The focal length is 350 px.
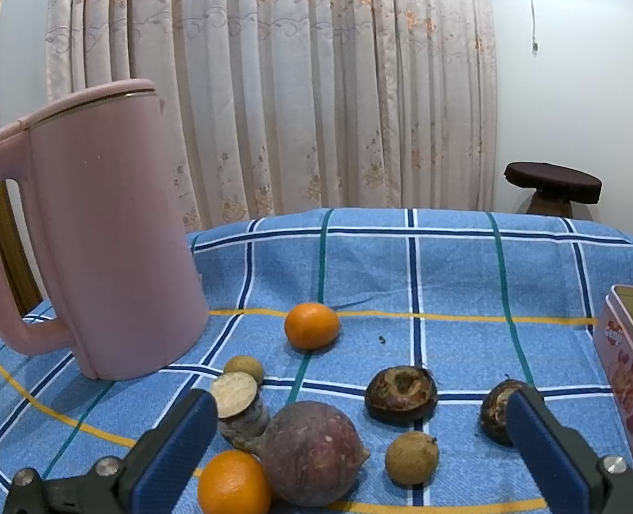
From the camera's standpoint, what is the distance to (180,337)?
0.851ft

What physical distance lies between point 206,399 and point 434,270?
0.226 m

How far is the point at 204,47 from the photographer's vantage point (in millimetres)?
781

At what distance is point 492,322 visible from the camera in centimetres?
24.3

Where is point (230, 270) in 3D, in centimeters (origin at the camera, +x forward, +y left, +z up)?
(34.0, 8.6, -1.2)

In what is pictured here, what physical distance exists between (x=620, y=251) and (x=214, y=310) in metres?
0.389

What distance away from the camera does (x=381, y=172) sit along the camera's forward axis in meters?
1.290

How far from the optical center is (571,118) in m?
1.733

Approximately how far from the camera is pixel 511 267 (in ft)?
0.853

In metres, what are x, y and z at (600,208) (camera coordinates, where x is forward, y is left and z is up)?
(1.786, -1.925, 0.401)

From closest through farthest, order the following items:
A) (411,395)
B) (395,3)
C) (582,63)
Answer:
(411,395) → (395,3) → (582,63)

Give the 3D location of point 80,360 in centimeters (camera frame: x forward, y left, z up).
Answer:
(22.9, 19.8, -7.7)

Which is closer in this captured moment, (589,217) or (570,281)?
(570,281)

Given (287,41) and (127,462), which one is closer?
(127,462)

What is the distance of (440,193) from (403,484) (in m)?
1.867

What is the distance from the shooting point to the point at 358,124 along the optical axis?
1.217 meters

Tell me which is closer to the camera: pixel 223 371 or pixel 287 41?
pixel 223 371

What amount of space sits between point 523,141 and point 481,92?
0.504 metres

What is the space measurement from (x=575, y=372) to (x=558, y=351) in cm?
2.5

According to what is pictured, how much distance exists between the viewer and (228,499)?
0.394ft

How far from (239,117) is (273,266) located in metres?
0.771

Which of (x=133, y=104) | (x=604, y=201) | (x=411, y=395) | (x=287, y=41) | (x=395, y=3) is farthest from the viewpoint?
(x=604, y=201)

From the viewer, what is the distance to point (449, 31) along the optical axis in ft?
5.059
